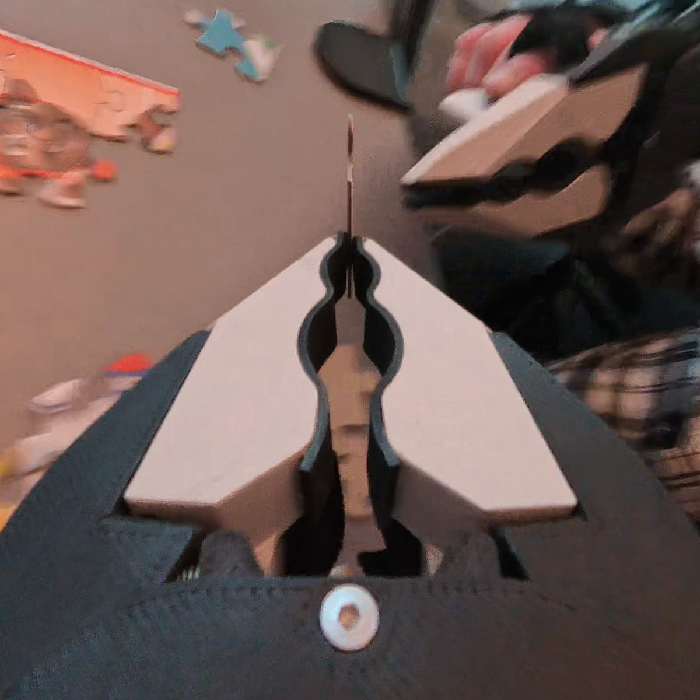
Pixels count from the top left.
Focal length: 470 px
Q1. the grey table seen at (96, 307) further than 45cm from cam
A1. nope

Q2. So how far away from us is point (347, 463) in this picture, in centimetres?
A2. Depth: 22.1cm.

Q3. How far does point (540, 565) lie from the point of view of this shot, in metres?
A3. Roughly 0.061m from the viewpoint.

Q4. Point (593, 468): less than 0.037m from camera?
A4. nope

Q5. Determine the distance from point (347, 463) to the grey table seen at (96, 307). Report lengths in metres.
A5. My estimate is 0.124m.

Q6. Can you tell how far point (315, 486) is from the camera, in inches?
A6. 3.1in, roughly.

